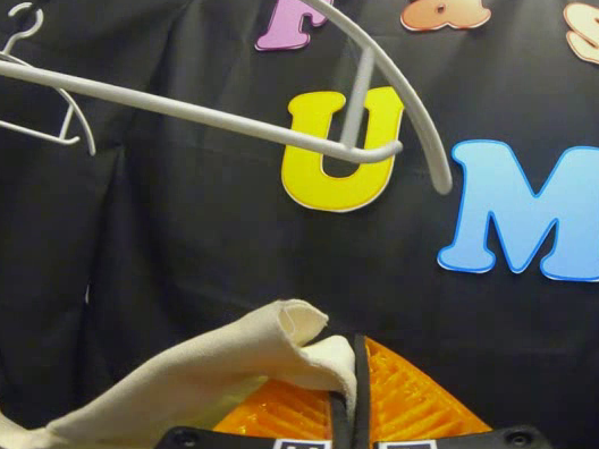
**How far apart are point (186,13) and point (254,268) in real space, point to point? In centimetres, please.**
97.1 centimetres.

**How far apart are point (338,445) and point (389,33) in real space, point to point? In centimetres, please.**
91.4 centimetres.

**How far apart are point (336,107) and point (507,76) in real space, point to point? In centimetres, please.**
39.9 centimetres.

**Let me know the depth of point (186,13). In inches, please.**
39.2 inches.

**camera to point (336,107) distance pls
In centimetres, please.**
78.1 centimetres.

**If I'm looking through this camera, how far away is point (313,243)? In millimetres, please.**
763 millimetres.

